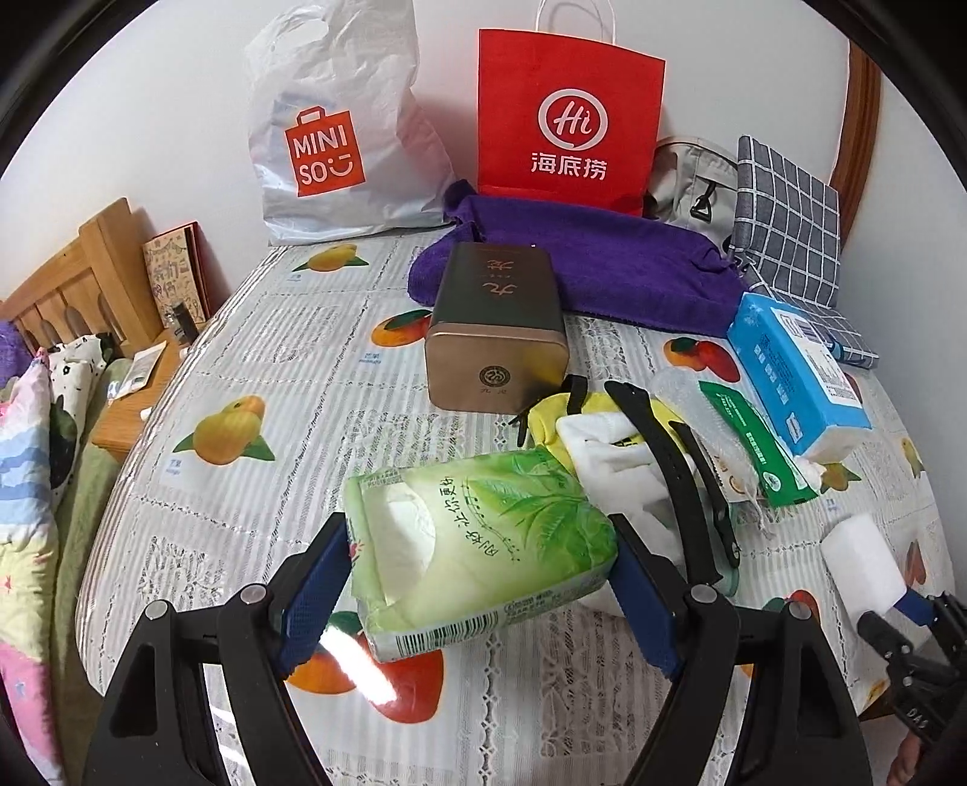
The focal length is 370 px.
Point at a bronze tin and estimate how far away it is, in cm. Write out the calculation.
Position in the image: (496, 327)
Edge pixels: (430, 325), (565, 334)
Apparent size = sqrt((565 - 430)**2 + (334 - 325)**2) = 135 px
Actual size ~ 7.5 cm
Distance from the camera = focal length * actual size / apparent size = 370 * 7.5 / 135 = 20.6 cm
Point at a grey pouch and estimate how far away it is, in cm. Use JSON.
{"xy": [695, 182], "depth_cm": 37.7}
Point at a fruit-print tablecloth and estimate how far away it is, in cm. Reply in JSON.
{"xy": [272, 339], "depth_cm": 28.7}
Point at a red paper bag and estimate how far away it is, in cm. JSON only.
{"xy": [569, 115], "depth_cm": 32.2}
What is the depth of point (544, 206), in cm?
41.4
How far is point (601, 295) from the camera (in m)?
0.29
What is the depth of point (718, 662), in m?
0.05
